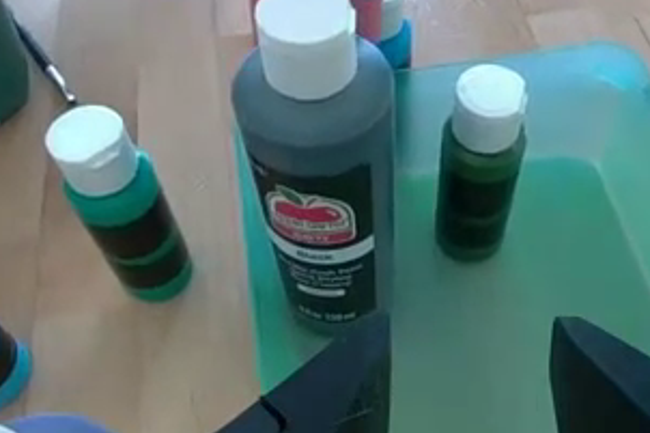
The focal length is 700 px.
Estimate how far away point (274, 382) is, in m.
0.30
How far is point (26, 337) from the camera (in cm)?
30.9
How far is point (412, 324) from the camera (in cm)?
31.6
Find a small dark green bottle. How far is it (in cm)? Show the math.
Location: (478, 164)
Endpoints: (440, 155), (520, 171)
Size in the image = √((520 − 440)² + (171 − 155)²) = 82 px
True size ≈ 3.3 cm
Distance from the camera = focal length × true size ÷ size in the image = 700 × 3.3 ÷ 82 = 28.2 cm
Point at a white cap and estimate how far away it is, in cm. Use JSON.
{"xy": [306, 39], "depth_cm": 18.0}
